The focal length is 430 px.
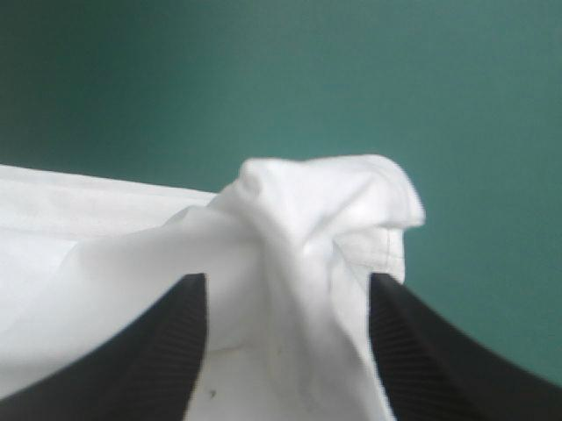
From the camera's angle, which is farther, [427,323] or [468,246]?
[468,246]

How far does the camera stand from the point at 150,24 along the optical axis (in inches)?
9.68

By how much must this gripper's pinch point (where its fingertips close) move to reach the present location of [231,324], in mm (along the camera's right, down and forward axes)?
(-23, 26, 68)

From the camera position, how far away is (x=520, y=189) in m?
0.25

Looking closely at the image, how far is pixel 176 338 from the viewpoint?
9.3 cm

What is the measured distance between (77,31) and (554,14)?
0.30 meters

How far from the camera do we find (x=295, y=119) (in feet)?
0.80

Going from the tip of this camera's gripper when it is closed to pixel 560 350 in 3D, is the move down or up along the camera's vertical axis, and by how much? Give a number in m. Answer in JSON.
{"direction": "down", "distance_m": 0.050}

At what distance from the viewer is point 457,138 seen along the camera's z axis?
0.836ft

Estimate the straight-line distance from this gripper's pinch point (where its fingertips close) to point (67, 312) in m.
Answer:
0.12

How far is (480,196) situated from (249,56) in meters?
0.15

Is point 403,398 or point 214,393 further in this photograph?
point 214,393

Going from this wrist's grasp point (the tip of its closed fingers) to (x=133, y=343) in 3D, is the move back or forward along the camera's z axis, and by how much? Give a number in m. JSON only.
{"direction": "back", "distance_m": 0.039}

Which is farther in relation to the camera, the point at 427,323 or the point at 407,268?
the point at 407,268

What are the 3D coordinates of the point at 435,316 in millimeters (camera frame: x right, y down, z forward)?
(33, 27, 94)

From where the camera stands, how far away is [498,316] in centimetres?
22.5

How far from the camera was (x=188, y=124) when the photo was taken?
0.23m

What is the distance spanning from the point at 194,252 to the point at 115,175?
0.06 metres

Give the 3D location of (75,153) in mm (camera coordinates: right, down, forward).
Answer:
(-102, -19, 218)

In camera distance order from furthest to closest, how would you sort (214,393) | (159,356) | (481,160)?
(481,160) > (214,393) > (159,356)

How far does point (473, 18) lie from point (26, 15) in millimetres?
266

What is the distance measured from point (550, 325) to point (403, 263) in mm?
84

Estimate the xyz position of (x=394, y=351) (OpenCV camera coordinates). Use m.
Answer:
(0.026, 0.036, 0.098)

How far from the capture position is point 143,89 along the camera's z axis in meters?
0.23

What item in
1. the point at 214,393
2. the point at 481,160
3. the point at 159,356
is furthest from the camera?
the point at 481,160

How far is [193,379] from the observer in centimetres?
10.8

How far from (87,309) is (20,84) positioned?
0.398 feet
